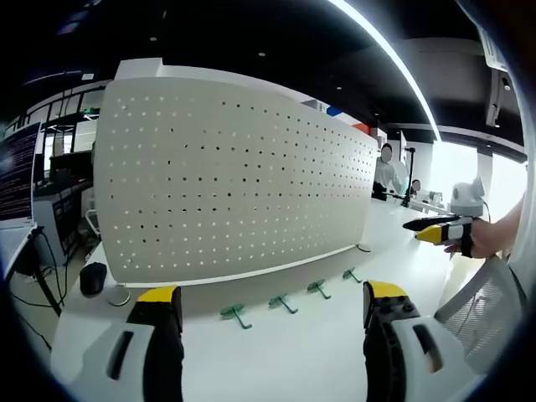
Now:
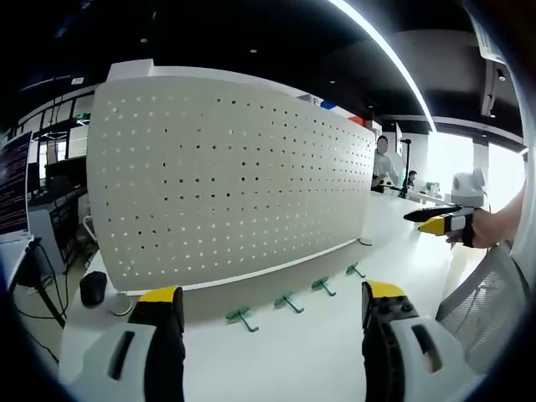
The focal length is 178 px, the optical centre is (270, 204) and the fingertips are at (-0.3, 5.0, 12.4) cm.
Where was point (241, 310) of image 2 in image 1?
[235, 308]
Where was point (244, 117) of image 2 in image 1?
[247, 120]
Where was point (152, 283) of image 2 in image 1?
[151, 277]
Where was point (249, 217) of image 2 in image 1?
[248, 217]
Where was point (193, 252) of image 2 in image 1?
[193, 248]
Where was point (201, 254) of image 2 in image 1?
[200, 250]
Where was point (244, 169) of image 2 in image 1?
[245, 171]
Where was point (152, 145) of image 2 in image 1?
[159, 143]
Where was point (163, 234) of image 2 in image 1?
[165, 229]
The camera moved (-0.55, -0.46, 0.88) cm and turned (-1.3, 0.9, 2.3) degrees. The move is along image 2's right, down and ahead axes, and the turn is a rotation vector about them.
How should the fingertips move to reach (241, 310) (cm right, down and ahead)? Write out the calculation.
In image 1: (235, 308)
Lens distortion: too large to triangulate
Estimated depth ≈ 24.4 cm
Right of the camera ≈ -4.7 cm
Down from the camera ≈ 17.0 cm
Offset = (right, down, depth) − fingertips = (-4.7, 17.0, 24.4) − (-0.3, 5.0, 12.4) = (-4.4, 12.0, 12.0) cm
If I closed now, would that point be between the fingertips? no
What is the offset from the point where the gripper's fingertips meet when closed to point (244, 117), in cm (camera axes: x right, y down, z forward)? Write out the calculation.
In image 1: (247, 120)
Lens distortion: small
Without the rotation = (247, 120) rotated by (1.3, -0.9, -2.3) degrees = (240, 116)
Shift in x = 240 − 244 = -4 px, too small to triangulate
Estimated depth ≈ 26.6 cm
Right of the camera ≈ -4.4 cm
Down from the camera ≈ -14.4 cm
Offset = (right, down, depth) − fingertips = (-4.4, -14.4, 26.6) − (-0.3, 5.0, 12.4) = (-4.1, -19.4, 14.2) cm
If I closed now, would that point be between the fingertips? no
